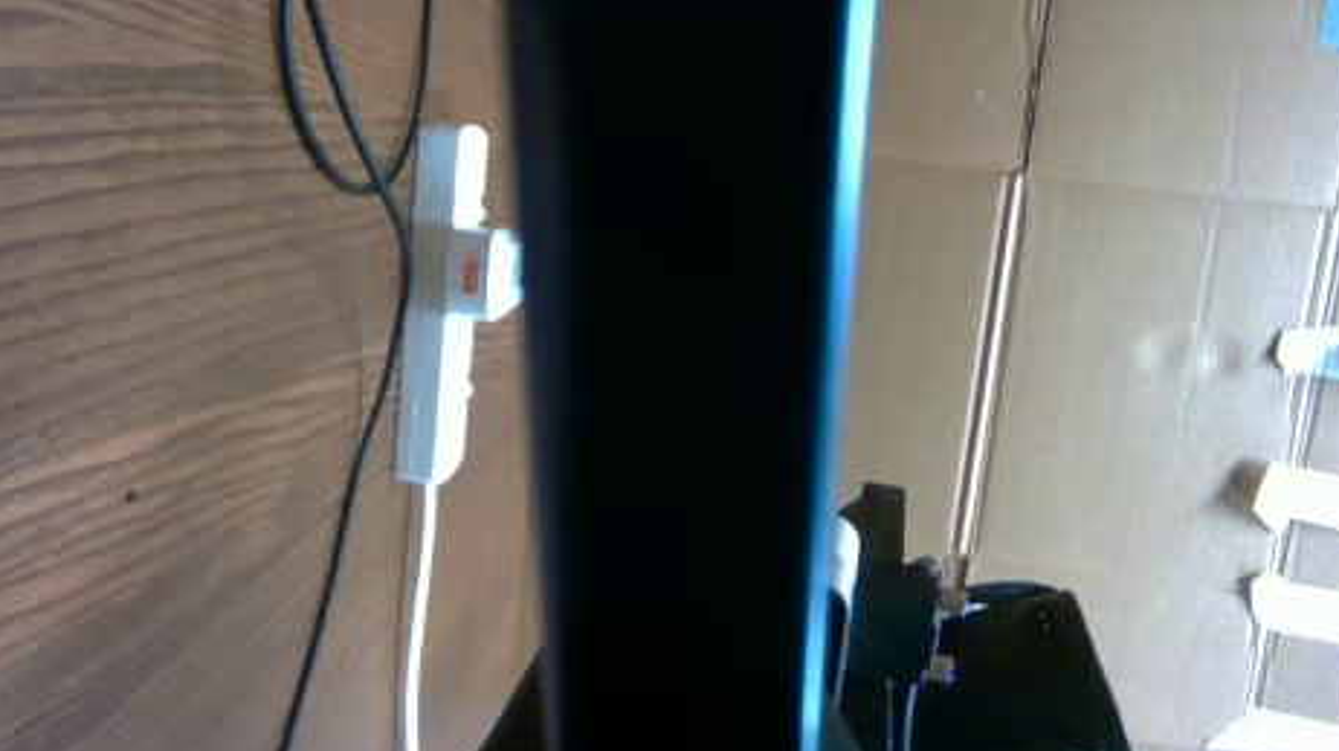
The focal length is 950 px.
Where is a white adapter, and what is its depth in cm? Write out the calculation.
Position in the image: (465, 282)
Opposite edges: (449, 475), (477, 126)
Span in pixels = √((477 − 449)² + (475 − 126)²) = 350 px
Physical span ≈ 20.5 cm
Depth = focal length × physical span / span in pixels = 950 × 20.5 / 350 = 55.6 cm
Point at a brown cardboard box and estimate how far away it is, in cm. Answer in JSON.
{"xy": [1239, 158], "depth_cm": 87.6}
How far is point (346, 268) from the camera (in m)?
0.438
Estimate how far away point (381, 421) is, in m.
0.504
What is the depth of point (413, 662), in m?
0.585
